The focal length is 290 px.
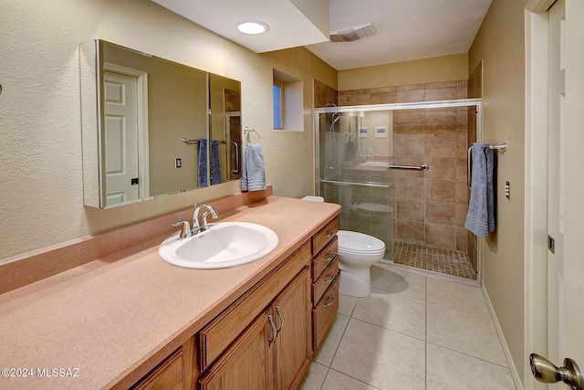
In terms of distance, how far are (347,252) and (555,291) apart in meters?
1.25

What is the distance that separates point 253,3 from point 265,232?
1.07 meters

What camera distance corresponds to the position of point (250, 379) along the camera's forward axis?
102 cm

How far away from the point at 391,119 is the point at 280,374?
2556mm

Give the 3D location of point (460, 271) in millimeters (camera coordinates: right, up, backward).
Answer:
(1613, -734, -2736)

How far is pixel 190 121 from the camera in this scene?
1.50 metres

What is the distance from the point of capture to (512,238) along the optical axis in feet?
5.11

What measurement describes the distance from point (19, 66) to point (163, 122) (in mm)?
523

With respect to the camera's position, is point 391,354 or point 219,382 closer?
point 219,382

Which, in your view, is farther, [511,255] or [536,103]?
[511,255]

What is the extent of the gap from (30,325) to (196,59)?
1.36 m

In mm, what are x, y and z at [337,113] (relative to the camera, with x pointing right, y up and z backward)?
(483, 869, -3057)

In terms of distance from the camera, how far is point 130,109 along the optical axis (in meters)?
1.19

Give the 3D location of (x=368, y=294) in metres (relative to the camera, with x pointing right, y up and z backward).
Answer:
(0.63, -0.82, -2.35)

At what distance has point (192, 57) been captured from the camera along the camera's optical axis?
1534 mm

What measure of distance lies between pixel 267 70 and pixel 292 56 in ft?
1.59

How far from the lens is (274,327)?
45.2 inches

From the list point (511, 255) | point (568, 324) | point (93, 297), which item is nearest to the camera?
point (568, 324)

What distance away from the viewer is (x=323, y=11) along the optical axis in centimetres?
171

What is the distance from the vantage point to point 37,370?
0.58 metres

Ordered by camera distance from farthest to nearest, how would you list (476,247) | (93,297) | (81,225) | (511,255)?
1. (476,247)
2. (511,255)
3. (81,225)
4. (93,297)

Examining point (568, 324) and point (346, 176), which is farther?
point (346, 176)

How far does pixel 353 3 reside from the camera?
1960 millimetres
